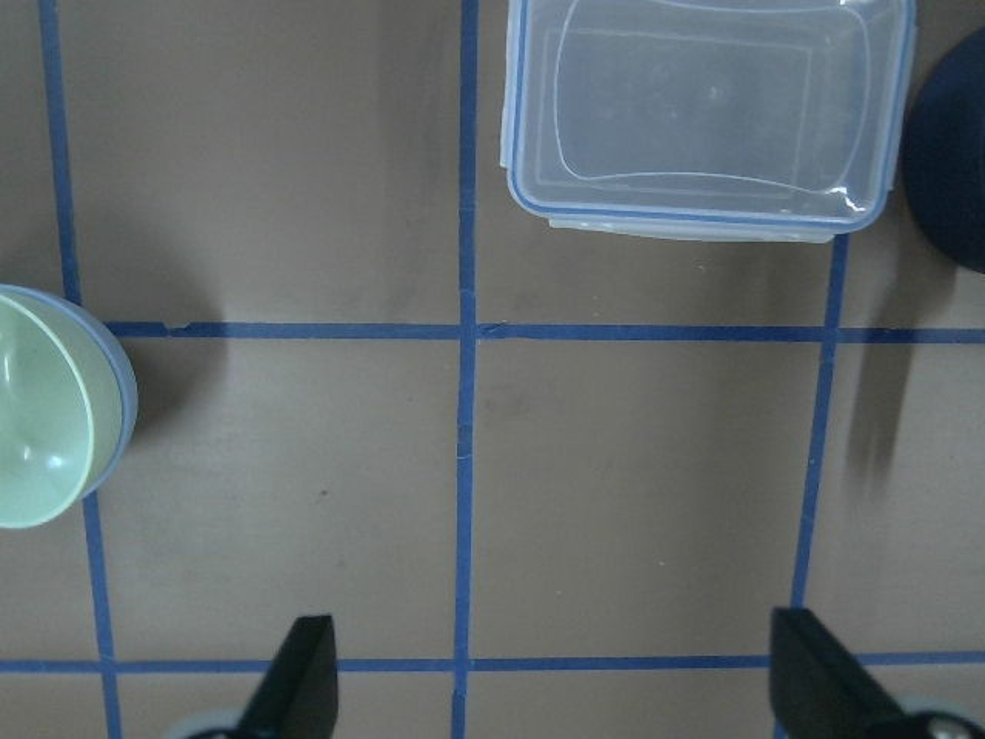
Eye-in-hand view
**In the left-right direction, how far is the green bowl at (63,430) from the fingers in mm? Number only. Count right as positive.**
-283

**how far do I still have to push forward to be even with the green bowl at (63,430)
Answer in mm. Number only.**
286

